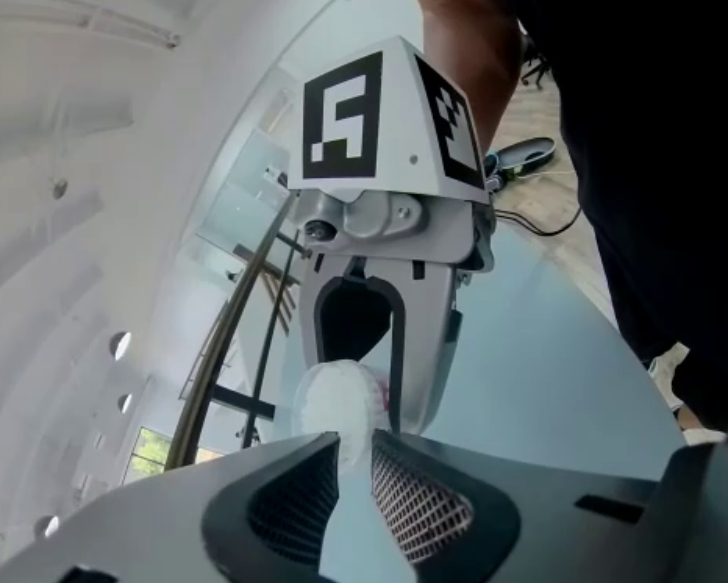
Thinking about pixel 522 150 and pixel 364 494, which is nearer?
pixel 364 494

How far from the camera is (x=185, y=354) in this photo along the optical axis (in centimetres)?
461.2

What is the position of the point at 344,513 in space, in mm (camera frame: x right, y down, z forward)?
(-32, 405, 326)

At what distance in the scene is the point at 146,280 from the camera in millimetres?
3463

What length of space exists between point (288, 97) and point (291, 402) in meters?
5.40

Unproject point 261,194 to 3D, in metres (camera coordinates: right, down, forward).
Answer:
(-2.222, -2.173, 4.807)

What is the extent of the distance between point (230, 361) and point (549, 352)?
5684 millimetres

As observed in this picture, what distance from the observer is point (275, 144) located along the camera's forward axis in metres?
4.32

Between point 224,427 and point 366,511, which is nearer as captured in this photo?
point 366,511

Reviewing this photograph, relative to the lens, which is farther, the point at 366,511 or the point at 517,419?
the point at 366,511

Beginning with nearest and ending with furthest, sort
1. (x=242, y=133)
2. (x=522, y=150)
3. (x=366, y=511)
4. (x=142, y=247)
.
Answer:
(x=366, y=511), (x=522, y=150), (x=142, y=247), (x=242, y=133)

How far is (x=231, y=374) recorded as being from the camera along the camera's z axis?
4.77 meters

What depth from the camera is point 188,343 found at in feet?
14.84

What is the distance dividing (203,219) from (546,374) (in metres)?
6.11

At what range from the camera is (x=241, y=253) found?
12.035 feet

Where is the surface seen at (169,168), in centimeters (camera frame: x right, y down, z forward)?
(-286.0, -192.5, 272.8)

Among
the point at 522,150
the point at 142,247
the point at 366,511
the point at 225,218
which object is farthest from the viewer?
the point at 225,218

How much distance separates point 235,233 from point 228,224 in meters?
0.26

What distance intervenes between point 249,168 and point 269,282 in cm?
272.7

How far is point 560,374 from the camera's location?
0.785ft

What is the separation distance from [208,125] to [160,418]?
7.45m

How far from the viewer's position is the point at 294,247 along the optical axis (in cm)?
197.6

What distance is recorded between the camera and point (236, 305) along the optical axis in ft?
3.41
